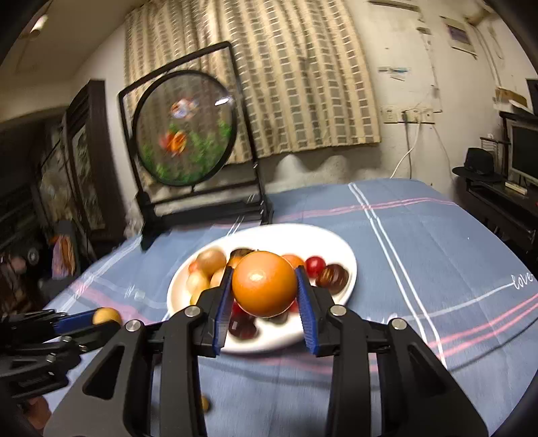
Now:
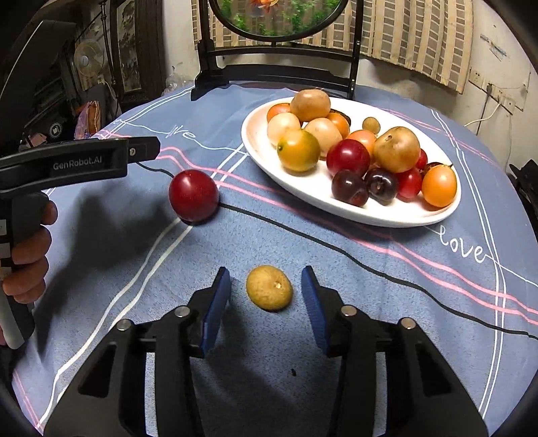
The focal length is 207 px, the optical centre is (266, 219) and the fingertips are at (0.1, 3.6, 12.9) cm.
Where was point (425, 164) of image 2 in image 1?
[320, 268]
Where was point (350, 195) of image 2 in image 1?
[237, 334]
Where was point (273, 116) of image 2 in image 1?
[191, 273]
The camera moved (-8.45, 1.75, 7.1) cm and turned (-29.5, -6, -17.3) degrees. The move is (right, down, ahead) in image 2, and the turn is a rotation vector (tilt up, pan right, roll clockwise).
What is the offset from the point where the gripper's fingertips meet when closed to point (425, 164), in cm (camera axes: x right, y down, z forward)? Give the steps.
Same point in image 1: (320, 268)
Lens distortion: too large to triangulate
Estimated depth ~ 17.7 cm
Right of the camera ~ 18.1 cm
Down from the camera ~ -6.3 cm
Offset = (right, down, depth) - fingertips = (18.1, -6.3, 17.7) - (0.1, 3.6, 12.9) = (18.0, -9.9, 4.8) cm
Between the fingers? no
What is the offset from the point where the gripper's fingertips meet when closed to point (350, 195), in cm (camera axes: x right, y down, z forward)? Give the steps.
Same point in image 1: (237, 334)
Lens distortion: too large to triangulate
Estimated depth ~ 13.8 cm
Right of the camera ~ 6.0 cm
Down from the camera ~ -1.7 cm
Offset = (right, down, depth) - fingertips = (6.0, -1.7, 13.8) - (0.1, 3.6, 12.9) = (5.9, -5.3, 0.9) cm
Between the fingers? no
